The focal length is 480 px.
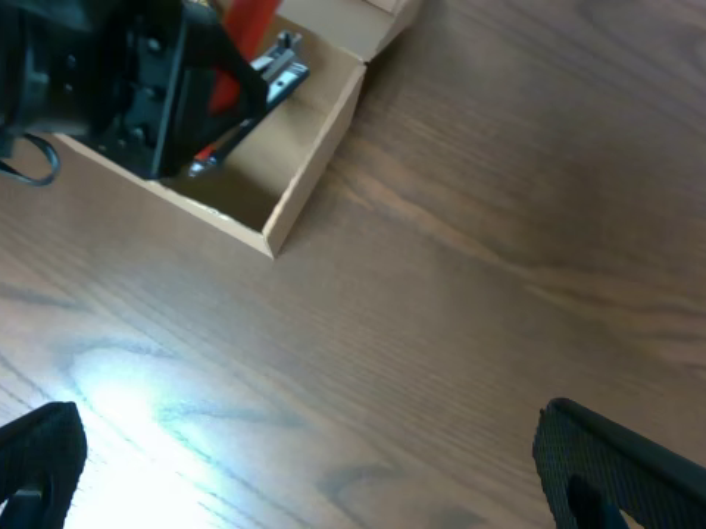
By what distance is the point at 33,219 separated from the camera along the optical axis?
0.37m

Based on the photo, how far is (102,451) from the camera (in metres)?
0.35

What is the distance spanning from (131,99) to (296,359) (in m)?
0.26

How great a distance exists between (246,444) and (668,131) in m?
0.45

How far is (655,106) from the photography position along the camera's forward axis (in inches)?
17.40

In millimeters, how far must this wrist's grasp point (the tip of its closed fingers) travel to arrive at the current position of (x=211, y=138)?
150

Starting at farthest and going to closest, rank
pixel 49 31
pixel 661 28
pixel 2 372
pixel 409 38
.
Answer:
pixel 661 28
pixel 409 38
pixel 2 372
pixel 49 31

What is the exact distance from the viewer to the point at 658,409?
0.41m

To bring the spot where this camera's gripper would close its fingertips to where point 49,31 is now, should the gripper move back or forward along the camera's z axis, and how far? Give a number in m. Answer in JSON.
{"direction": "forward", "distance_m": 0.043}

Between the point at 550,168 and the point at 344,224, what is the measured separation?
184mm

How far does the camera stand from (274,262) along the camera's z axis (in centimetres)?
38.8

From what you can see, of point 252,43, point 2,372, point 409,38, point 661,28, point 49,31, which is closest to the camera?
point 49,31

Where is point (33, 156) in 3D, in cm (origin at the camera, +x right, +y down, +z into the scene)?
(-26.9, -9.1, 37.4)

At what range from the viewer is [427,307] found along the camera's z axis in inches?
15.68

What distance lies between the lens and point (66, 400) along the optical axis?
35.6 cm

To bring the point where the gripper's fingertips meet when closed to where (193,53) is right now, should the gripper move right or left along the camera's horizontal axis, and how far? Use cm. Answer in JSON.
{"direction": "left", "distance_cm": 4.6}

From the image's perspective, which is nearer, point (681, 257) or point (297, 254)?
point (297, 254)

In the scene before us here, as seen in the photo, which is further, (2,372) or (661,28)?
(661,28)

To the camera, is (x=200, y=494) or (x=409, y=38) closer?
(x=200, y=494)

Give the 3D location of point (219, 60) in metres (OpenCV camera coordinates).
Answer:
(-0.055, -0.084, 0.191)

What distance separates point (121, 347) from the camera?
1.200 ft

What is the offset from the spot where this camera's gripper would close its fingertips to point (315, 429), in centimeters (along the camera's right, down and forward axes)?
(-2.1, 9.7, 28.2)

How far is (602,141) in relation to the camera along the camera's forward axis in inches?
17.03

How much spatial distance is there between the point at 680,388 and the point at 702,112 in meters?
0.24

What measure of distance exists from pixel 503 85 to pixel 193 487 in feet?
1.39

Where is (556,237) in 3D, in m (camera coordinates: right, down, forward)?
(0.169, -0.023, 0.418)

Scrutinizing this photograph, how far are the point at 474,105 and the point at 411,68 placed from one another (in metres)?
0.06
